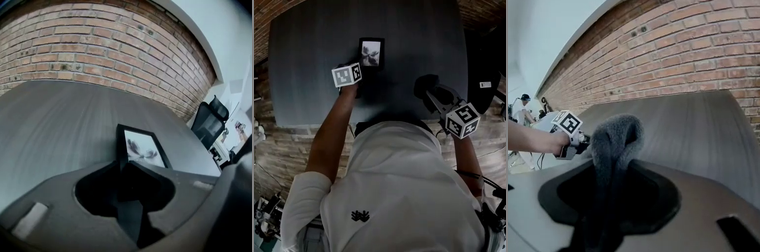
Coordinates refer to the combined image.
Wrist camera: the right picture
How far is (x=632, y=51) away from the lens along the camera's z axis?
57.6 centimetres

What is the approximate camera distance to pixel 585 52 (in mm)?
716

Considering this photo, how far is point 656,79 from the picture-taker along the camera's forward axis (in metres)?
0.64

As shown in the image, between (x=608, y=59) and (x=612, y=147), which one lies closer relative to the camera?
(x=612, y=147)

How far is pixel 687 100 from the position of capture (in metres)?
0.53

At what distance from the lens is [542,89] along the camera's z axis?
6.003 ft

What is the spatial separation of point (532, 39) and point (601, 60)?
1.48 metres

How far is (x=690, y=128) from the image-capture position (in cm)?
37.3

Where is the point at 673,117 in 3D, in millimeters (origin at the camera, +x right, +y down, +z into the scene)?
(183, -38, 462)

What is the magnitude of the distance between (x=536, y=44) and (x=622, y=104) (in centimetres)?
163.3

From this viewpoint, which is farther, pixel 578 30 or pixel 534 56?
pixel 534 56

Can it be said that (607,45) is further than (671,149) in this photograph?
Yes

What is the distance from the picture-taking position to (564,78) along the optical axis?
1109 millimetres

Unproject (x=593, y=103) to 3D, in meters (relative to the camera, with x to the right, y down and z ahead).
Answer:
(-0.482, -0.264, 1.122)

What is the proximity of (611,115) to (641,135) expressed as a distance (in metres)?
0.62

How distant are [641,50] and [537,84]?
238.8 cm

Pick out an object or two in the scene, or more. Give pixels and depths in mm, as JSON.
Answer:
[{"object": "cloth", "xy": [614, 136], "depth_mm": 88}]

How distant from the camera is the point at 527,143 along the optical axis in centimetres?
20.6
